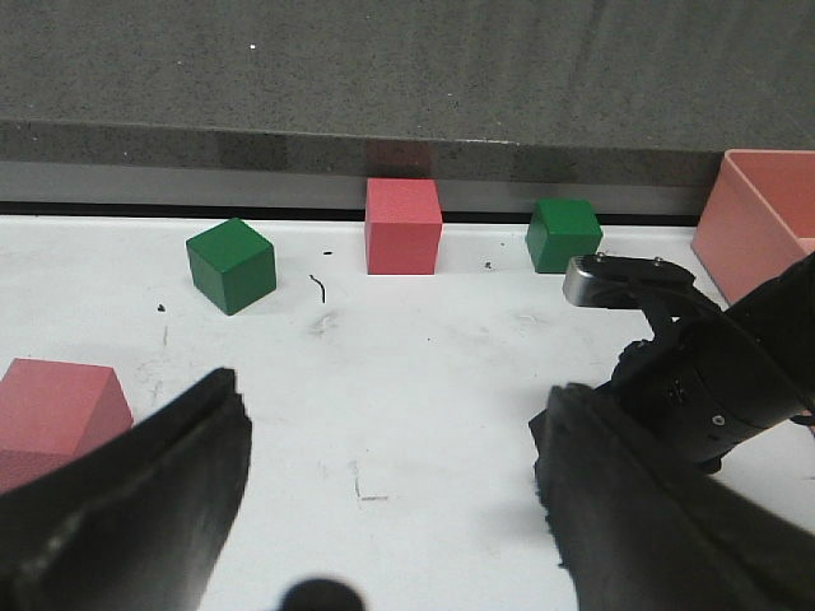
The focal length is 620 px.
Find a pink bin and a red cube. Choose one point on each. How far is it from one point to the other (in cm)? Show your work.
Pink bin: at (757, 225), depth ≈ 51.2 cm
Red cube: at (403, 210), depth ≈ 51.6 cm
Gap across the image ≈ 28.8 cm
Depth gap = 51.6 - 51.2 = 0.4 cm
Total distance = sqrt(gap across the image^2 + depth gap^2) = sqrt(28.8^2 + 0.4^2) = 28.8 cm
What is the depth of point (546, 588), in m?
0.37
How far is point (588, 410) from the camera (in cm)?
10.1
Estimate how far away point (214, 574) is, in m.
0.36
